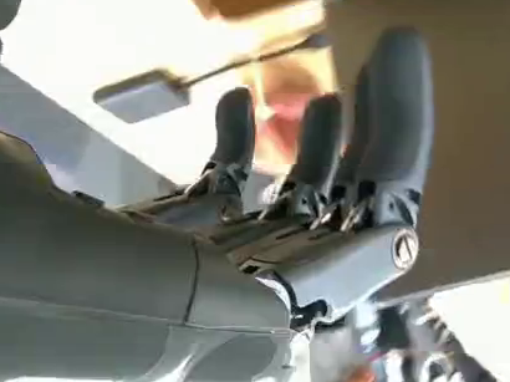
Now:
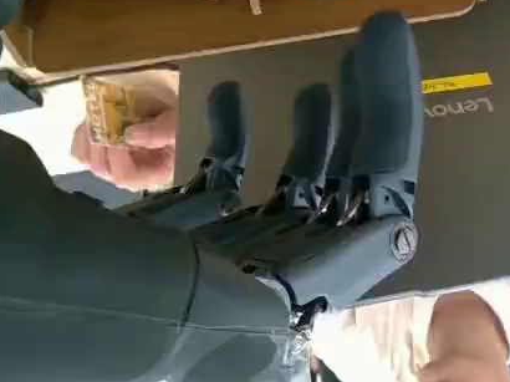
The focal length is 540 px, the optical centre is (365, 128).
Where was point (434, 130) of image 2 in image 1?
out of view
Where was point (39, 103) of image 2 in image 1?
[186, 101]
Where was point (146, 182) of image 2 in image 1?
hidden
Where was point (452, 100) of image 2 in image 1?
out of view
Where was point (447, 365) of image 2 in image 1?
out of view
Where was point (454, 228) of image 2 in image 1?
out of view
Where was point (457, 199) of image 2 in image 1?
out of view
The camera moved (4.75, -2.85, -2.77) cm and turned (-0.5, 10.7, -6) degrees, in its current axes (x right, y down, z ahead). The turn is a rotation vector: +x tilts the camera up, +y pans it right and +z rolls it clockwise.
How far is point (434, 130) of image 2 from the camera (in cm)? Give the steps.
Match in image 1: out of view, so can't triangulate
Depth: about 36.4 cm
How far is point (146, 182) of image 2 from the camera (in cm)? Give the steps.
Match in image 1: hidden, so can't triangulate
Depth: about 49.6 cm
